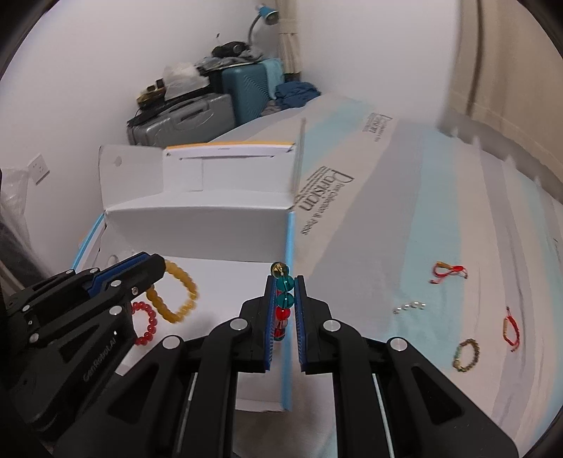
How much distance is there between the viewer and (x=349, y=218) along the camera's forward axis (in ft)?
1.444

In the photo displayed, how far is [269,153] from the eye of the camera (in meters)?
0.479

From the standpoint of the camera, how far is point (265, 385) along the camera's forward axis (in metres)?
0.230

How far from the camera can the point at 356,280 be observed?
338 mm

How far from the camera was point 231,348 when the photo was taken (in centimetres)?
6.6

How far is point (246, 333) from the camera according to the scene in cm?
7.5

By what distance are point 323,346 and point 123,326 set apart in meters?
0.085

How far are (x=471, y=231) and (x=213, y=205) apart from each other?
597 millimetres

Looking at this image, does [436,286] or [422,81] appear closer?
[436,286]

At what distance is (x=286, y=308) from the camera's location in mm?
122

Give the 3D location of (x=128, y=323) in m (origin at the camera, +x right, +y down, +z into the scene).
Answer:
(-0.070, 0.042, 0.070)

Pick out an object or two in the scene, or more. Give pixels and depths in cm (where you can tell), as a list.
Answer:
- brownish-green bead bracelet [467,355]
- amber-yellow round-bead bracelet [174,294]
- striped bedsheet [440,218]: 44.7 cm
- small red bead bracelet [146,324]

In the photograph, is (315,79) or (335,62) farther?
(315,79)

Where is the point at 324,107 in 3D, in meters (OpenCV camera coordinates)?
(0.184, -0.601, 0.937)

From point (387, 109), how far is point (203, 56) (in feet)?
3.318

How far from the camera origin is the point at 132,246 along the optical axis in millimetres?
353

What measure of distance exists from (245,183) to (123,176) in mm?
281

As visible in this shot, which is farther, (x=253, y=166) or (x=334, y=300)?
(x=253, y=166)
